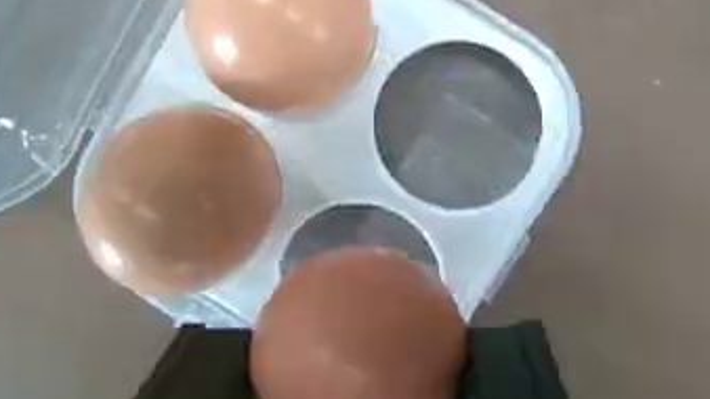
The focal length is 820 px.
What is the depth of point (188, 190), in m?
0.178
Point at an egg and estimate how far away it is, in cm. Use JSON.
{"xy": [356, 360], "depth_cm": 12.0}
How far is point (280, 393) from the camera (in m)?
0.122
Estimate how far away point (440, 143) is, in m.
0.225
